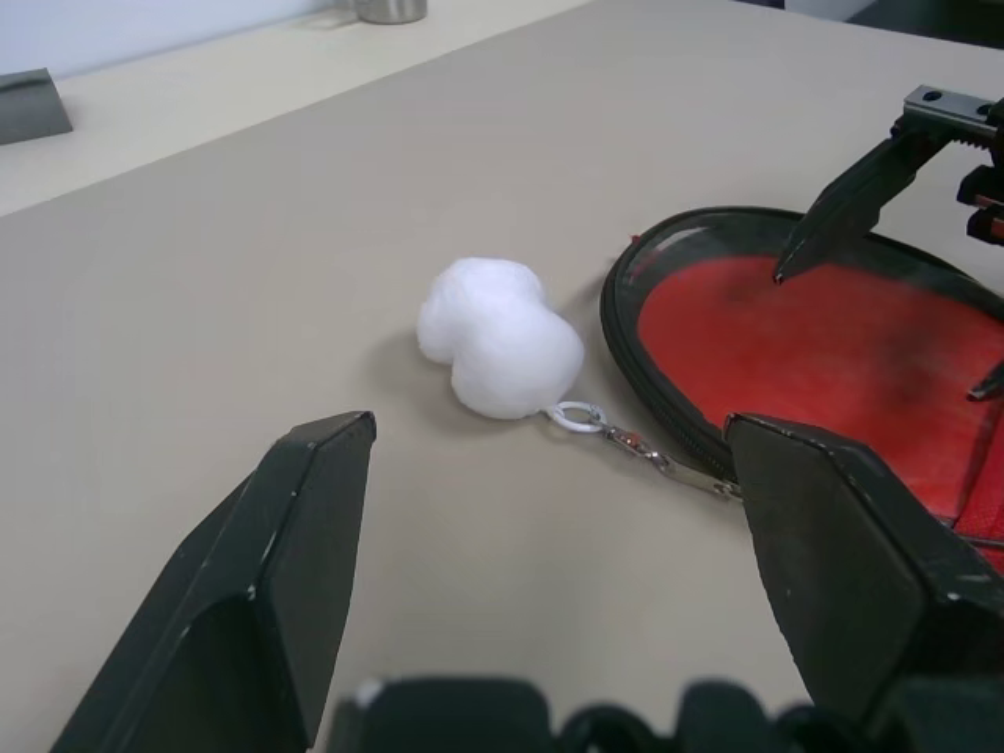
The actual length of the white pom-pom seen at column 487, row 320 is close to six centimetres.
A grasp on the white pom-pom seen at column 487, row 320 requires a jaw opening of about four centimetres.
